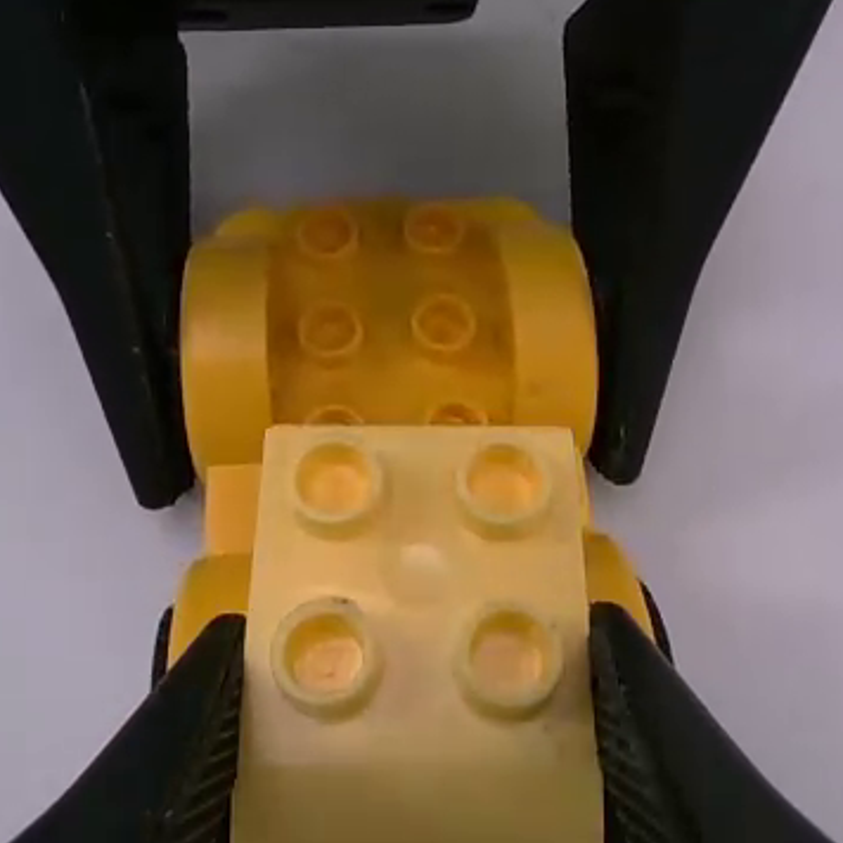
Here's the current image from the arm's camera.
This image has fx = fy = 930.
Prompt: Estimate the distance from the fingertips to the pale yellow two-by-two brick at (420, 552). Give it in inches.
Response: Estimated at 0.6 in.

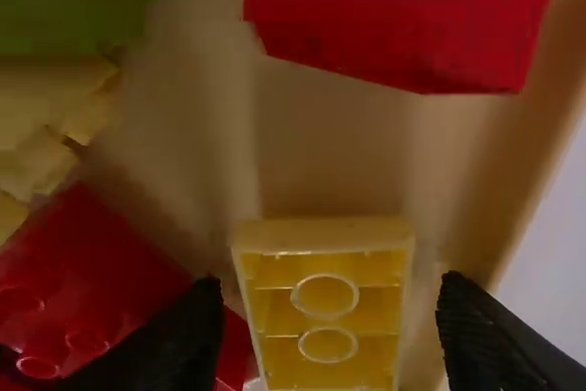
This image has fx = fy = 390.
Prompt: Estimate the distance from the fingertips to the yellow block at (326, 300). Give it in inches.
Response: Estimated at 0.1 in.

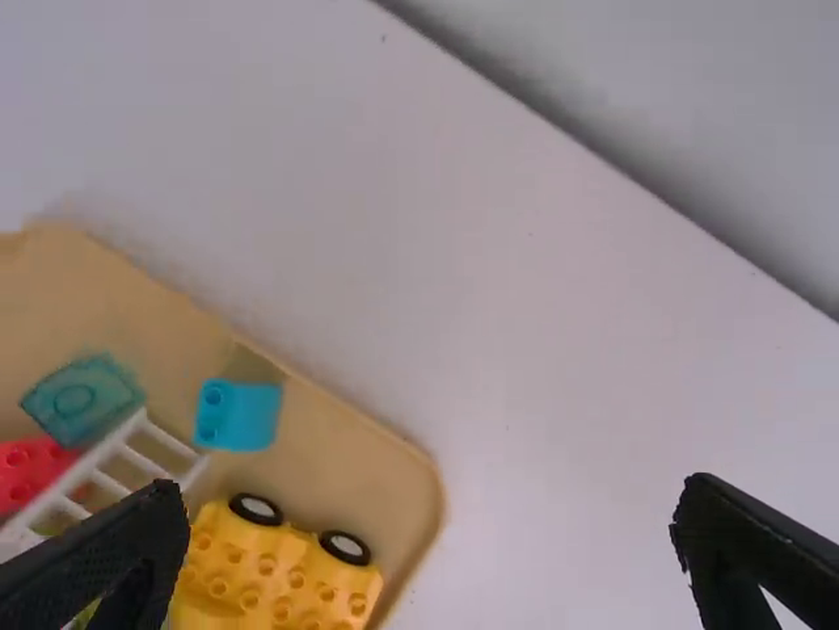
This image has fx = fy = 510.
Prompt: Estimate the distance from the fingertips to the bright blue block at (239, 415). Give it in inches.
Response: Estimated at 7.0 in.

